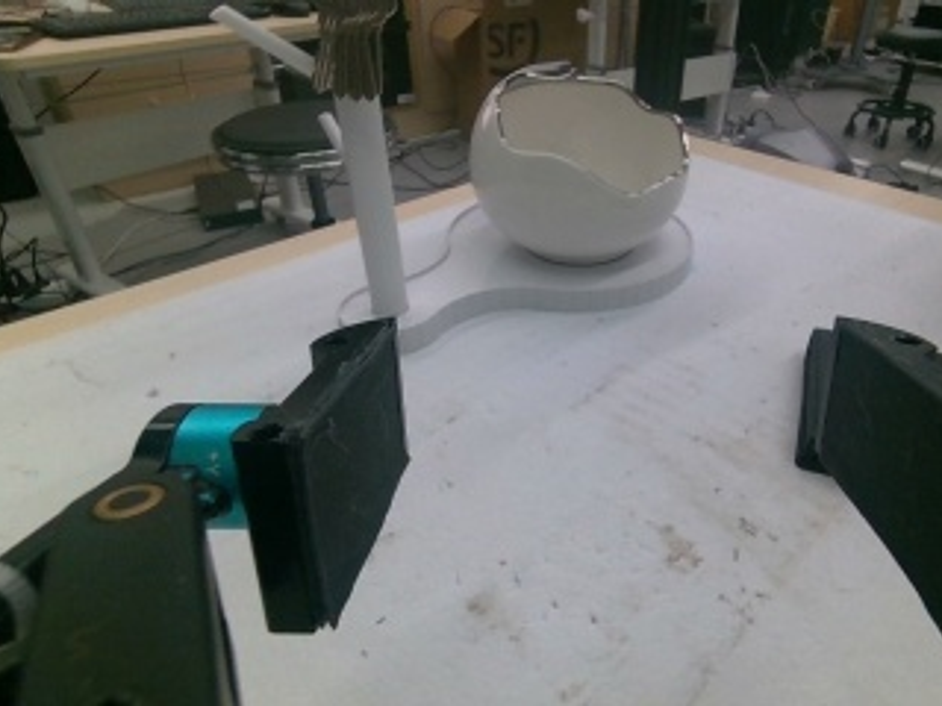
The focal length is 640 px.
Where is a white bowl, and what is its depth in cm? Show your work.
Position in the image: (581, 213)
Edge pixels: (473, 163), (688, 176)
Span in the image = sqrt((688 - 473)**2 + (176 - 163)**2) = 215 px
True span ~ 12.5 cm
Distance from the camera = focal length * true span / span in the image = 640 * 12.5 / 215 = 37.2 cm
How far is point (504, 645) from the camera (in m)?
0.21
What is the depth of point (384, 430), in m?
0.10
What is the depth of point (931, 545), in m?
0.08
